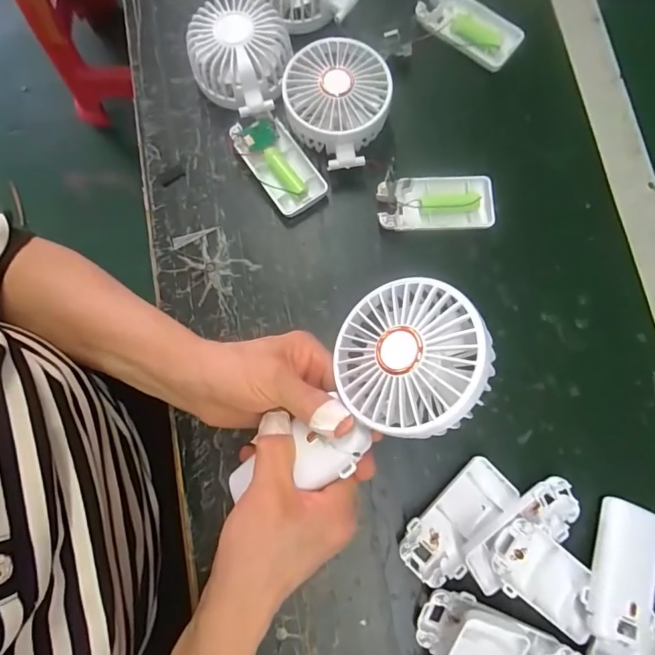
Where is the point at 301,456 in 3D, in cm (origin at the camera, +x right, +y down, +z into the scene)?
(-1.5, 7.4, 25.0)

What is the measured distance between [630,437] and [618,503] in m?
0.051

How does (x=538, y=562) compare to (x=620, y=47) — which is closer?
(x=538, y=562)

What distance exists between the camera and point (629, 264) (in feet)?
1.194

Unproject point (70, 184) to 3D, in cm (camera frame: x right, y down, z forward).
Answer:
(-70.1, -39.2, 119.6)

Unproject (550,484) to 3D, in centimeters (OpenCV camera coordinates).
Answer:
(15.8, 11.2, 31.1)

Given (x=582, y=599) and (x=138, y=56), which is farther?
(x=138, y=56)

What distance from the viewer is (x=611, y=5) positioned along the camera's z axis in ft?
1.481

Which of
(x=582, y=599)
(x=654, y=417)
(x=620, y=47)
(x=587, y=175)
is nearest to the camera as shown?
(x=582, y=599)

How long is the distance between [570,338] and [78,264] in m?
0.384

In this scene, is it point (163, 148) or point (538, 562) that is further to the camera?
point (163, 148)

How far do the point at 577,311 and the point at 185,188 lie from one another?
0.346 metres

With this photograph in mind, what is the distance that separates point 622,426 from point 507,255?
160mm

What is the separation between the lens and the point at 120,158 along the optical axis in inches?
48.38

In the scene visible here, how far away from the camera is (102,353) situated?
0.291 metres

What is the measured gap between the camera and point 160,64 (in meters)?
0.400

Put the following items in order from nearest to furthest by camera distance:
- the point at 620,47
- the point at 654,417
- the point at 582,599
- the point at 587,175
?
the point at 582,599, the point at 654,417, the point at 587,175, the point at 620,47

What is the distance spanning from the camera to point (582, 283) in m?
0.363

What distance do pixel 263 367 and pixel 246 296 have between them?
0.124m

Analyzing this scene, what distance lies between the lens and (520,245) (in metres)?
0.372

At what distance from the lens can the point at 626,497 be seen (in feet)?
1.072

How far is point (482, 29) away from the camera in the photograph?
38.6 centimetres

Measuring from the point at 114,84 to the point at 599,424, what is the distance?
1219mm
